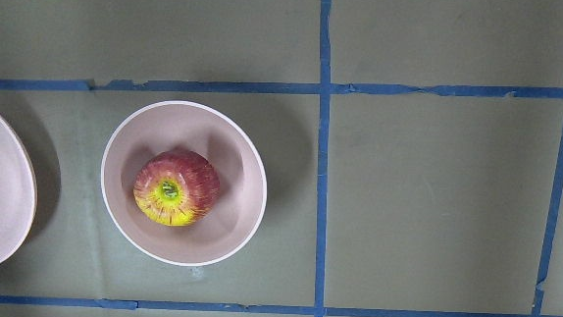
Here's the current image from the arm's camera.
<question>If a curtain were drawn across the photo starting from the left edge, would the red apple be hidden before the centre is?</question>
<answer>yes</answer>
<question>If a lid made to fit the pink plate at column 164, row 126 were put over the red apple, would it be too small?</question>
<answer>no</answer>
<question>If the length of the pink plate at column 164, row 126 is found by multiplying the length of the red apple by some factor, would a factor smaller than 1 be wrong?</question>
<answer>yes</answer>
